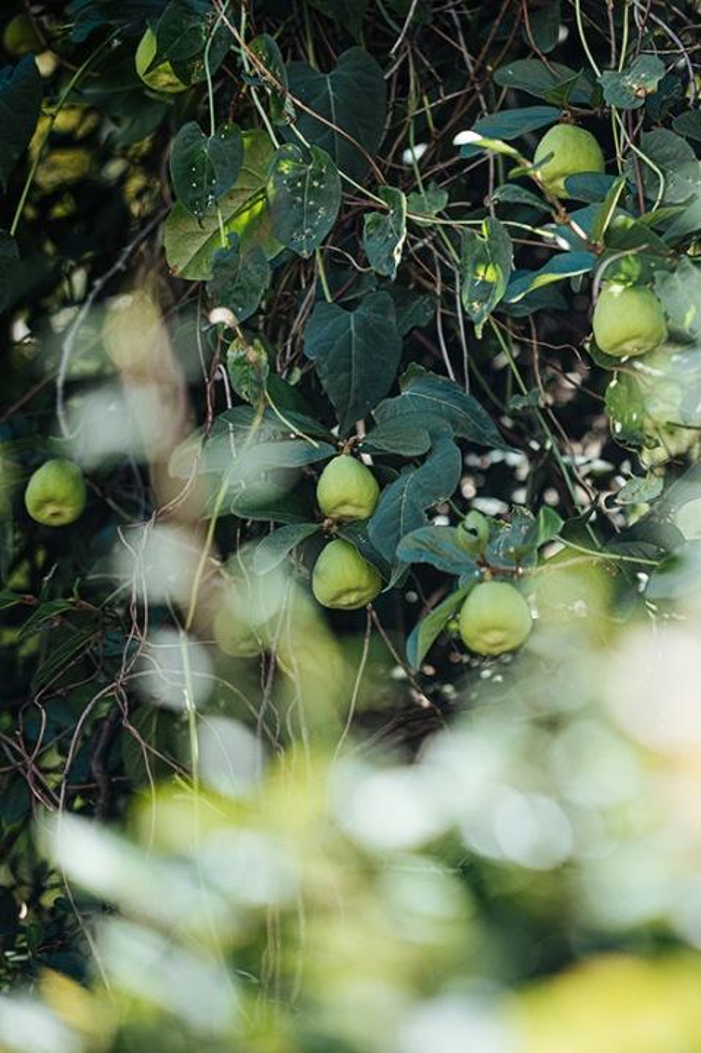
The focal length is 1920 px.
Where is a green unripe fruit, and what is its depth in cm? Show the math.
Position in the image: (628, 321)
Endpoints: (605, 287), (651, 350)
Span in the image = √((651 - 605)² + (350 - 287)²) = 78 px
True span ≈ 4.5 cm
Distance = focal length × true span / span in the image = 1920 × 4.5 / 78 = 110.8 cm
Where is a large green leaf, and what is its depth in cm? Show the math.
Position in the image: (233, 212)
Endpoints: (177, 274), (272, 148)
Span in the image = √((272 - 177)² + (274 - 148)²) = 158 px
True span ≈ 10.6 cm
Distance = focal length × true span / span in the image = 1920 × 10.6 / 158 = 128.8 cm
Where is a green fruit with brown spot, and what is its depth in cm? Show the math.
Position in the image: (344, 578)
Endpoints: (322, 552), (368, 603)
Span in the image = √((368 - 322)² + (603 - 552)²) = 69 px
True span ≈ 4.2 cm
Distance = focal length × true span / span in the image = 1920 × 4.2 / 69 = 116.9 cm
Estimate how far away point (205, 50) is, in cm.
125.4
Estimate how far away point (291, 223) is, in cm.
122.4
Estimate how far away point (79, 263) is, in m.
1.65
